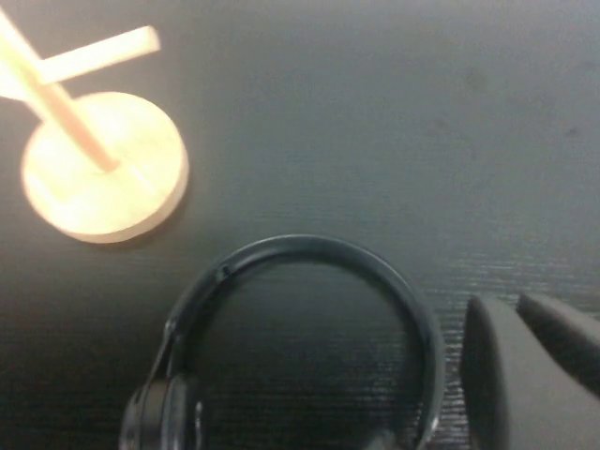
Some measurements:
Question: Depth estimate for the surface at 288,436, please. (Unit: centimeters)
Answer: I'd say 33.8 cm.

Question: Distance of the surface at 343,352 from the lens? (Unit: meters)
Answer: 0.358 m.

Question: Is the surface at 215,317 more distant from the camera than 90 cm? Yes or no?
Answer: No.

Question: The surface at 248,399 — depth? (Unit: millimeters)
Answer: It's 346 mm away.

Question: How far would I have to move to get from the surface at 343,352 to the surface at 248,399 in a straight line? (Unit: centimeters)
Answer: Straight line: 6.5 cm.

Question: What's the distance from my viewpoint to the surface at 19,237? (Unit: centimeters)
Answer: 39.0 cm, roughly.

